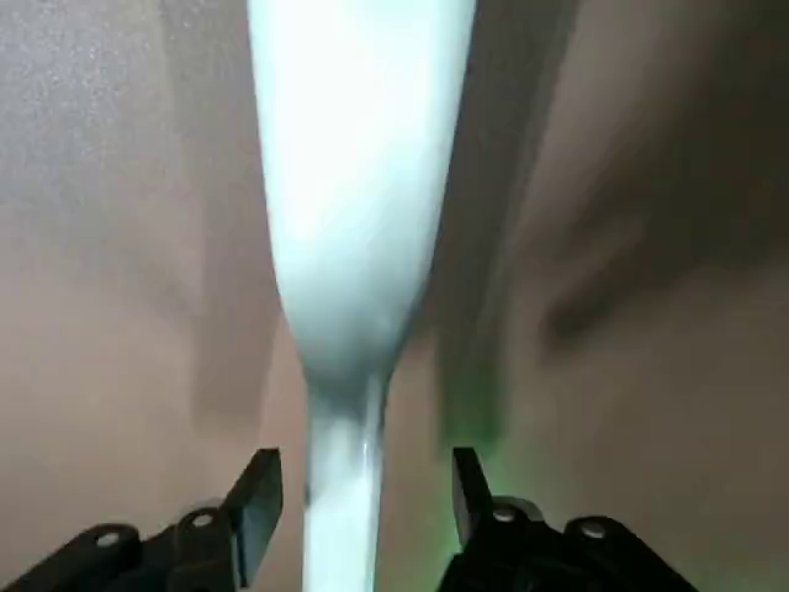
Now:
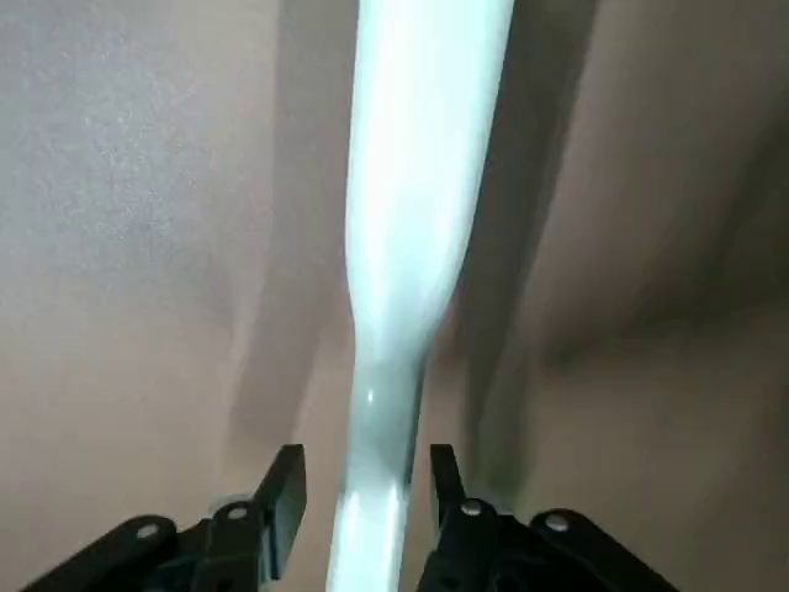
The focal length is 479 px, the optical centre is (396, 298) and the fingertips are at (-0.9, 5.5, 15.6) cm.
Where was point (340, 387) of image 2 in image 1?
[302, 373]
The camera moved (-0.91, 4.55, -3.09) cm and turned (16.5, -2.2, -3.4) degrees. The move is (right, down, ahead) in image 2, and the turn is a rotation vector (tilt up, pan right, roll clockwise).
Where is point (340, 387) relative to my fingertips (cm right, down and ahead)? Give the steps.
Same point in image 1: (302, 373)
Lens distortion: small
Corrected for the turn = (302, 373) rotated by (-16.5, 2.2, 3.4) degrees = (304, 518)
Shift in y = 518 - 387 = 131 px
Pixels from centre = 518 - 298 = 220 px
Depth = (focal length × move down - pixels from centre × move ahead) / shift = (479 × 4.55 - 220 × (-3.09)) / 131 = (2179.45 - (-679.8)) / 131 = 2859.25 / 131 = 21.8 cm
Right of the camera = (x - centre x) × depth / focal length = (340 - 396) × 21.8 / 479 = -2.5 cm
Down from the camera = (y - centre y) × depth / focal length = (387 - 298) × 21.8 / 479 = 4.1 cm
Offset = (right, down, depth) - fingertips = (-2.5, 4.1, 21.8) - (-0.9, 5.5, 15.6) = (-1.6, -1.4, 6.2) cm
Between the fingers? no
